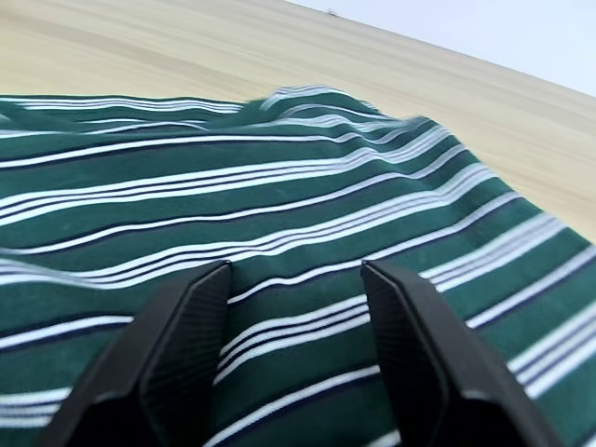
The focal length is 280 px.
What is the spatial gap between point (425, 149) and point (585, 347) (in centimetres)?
11.4

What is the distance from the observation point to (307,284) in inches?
3.95

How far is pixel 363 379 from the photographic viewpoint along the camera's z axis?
89 millimetres

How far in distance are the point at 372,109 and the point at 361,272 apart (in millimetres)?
161

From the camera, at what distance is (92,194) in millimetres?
109

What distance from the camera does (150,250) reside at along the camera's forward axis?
10.1cm

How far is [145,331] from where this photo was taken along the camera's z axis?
6.1cm

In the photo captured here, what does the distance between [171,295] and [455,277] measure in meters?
0.11

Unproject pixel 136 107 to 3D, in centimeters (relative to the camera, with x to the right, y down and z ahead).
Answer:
(-9.1, -7.4, 15.9)

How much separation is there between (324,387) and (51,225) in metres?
0.11

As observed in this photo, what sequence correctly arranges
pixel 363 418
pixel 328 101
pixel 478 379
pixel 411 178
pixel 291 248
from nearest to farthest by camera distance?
1. pixel 478 379
2. pixel 363 418
3. pixel 291 248
4. pixel 411 178
5. pixel 328 101

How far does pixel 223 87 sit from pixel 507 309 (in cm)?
21.5

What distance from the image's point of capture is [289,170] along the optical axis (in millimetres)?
137

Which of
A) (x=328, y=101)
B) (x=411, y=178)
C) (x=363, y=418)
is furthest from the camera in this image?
(x=328, y=101)

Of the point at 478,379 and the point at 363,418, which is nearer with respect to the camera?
the point at 478,379

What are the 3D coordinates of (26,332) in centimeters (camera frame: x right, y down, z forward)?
(-7.1, 2.4, 7.3)

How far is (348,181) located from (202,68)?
16.4cm

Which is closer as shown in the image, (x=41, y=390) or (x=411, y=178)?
(x=41, y=390)

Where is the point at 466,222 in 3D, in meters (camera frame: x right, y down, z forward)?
(0.078, -0.008, 0.131)

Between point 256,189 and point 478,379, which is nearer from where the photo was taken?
point 478,379

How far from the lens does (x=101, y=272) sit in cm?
9.4

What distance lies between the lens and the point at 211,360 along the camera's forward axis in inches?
3.23

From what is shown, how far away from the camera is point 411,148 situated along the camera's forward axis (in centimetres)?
16.6
